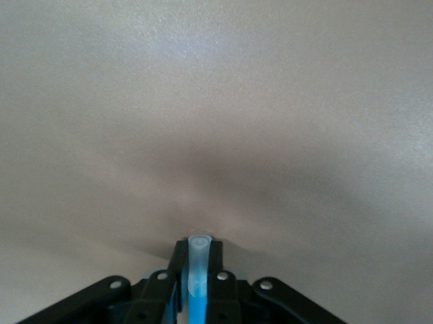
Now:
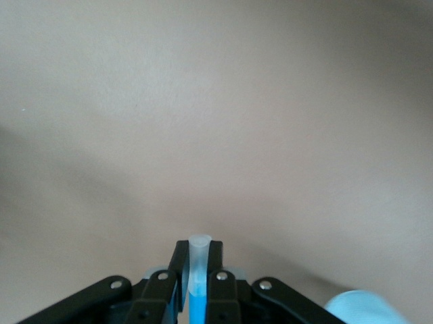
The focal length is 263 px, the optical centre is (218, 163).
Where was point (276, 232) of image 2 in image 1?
[412, 180]
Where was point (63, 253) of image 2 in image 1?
[12, 242]
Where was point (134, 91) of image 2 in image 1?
out of view
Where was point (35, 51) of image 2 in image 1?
out of view
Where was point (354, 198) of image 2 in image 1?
out of view
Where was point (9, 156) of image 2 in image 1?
out of view
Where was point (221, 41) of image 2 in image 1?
out of view
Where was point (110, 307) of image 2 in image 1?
on the gripper
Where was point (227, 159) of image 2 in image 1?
[313, 29]
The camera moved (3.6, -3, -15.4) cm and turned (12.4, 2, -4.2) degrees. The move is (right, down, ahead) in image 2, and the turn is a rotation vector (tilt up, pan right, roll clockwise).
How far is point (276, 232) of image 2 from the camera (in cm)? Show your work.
Match in image 1: (412, 180)
Lens distortion: small
Corrected for the turn = (412, 180) rotated by (-12.4, -2, 4.2) degrees = (402, 252)
Shift in x = 402 - 276 = 126 px
Pixels from centre = 402 - 218 = 184 px
Depth = (focal length * move right - pixels from centre * move ahead) / shift = (263 * 3.6 - 184 * (-15.4)) / 126 = (946.8 - (-2833.6)) / 126 = 3780.4 / 126 = 30.0 cm
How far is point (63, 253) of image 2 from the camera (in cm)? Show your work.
Match in image 1: (12, 242)
Lens distortion: small
Corrected for the turn = (12, 242) rotated by (-12.4, -2, 4.2) degrees = (-31, 295)
Shift in x = -31 - 63 = -94 px
Pixels from centre = -31 - 218 = -249 px
Depth = (focal length * move right - pixels from centre * move ahead) / shift = (263 * 3.6 - (-249) * (-15.4)) / (-94) = (946.8 - 3834.6) / (-94) = -2887.8 / (-94) = 30.7 cm
